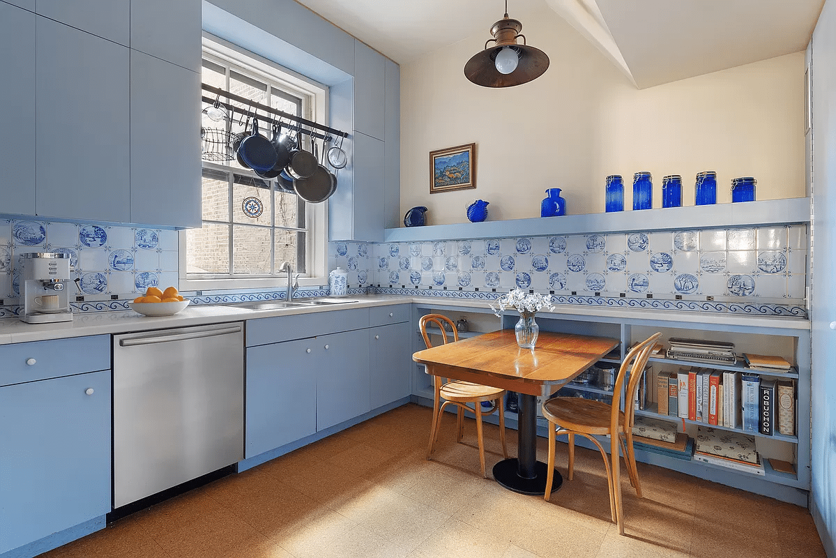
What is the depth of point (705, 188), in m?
2.523
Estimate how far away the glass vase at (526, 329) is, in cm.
231.8
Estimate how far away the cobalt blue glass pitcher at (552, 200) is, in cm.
310.5
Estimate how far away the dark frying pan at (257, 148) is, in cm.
298.0
